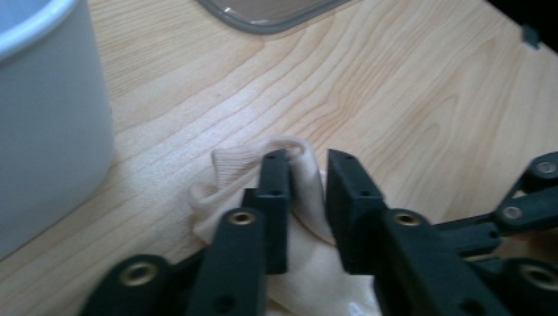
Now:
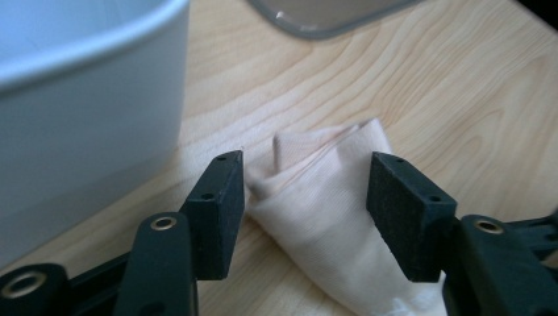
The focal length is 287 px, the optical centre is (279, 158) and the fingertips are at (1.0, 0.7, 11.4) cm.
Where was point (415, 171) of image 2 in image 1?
[358, 167]
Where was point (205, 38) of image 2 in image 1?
[144, 38]
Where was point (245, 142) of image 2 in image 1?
[194, 151]
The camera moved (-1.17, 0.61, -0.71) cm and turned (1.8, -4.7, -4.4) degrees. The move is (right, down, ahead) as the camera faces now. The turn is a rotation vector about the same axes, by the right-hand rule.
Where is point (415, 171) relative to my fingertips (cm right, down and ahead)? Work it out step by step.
In image 1: (358, 167)
Lens distortion: small
With the camera's turn undone = (358, 167) rotated by (-1.8, 4.7, 4.4) degrees = (383, 184)
Shift in x = 383 - 415 = -32 px
Pixels from centre = 383 - 279 = 104 px
Depth = (focal length * move right - pixels from centre * move ahead) / shift = (287 * (-1.17) - 104 * (-0.71)) / (-32) = (-335.79 - (-73.84)) / (-32) = -261.95 / (-32) = 8.2 cm
Right of the camera = (x - centre x) * depth / focal length = (415 - 279) * 8.2 / 287 = 3.9 cm
Down from the camera = (y - centre y) * depth / focal length = (171 - 158) * 8.2 / 287 = 0.4 cm
From the fingertips = (right, down, depth) - fingertips = (3.9, 0.4, 8.2) - (1.0, 0.7, 11.4) = (2.9, -0.3, -3.2) cm
Between the fingers? maybe
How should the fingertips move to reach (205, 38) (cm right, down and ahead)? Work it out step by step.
In image 1: (144, 38)
Lens distortion: small
With the camera's turn undone = (144, 38) rotated by (-1.8, 4.7, 4.4) degrees = (182, 44)
Shift in x = 182 - 205 = -23 px
Pixels from centre = 182 - 279 = -97 px
Depth = (focal length * move right - pixels from centre * move ahead) / shift = (287 * (-1.17) - (-97) * (-0.71)) / (-23) = (-335.79 - 68.87) / (-23) = -404.66 / (-23) = 17.6 cm
Right of the camera = (x - centre x) * depth / focal length = (205 - 279) * 17.6 / 287 = -4.5 cm
Down from the camera = (y - centre y) * depth / focal length = (38 - 158) * 17.6 / 287 = -7.4 cm
From the fingertips = (right, down, depth) - fingertips = (-4.5, -7.4, 17.6) - (1.0, 0.7, 11.4) = (-5.5, -8.1, 6.2) cm
Between the fingers? no
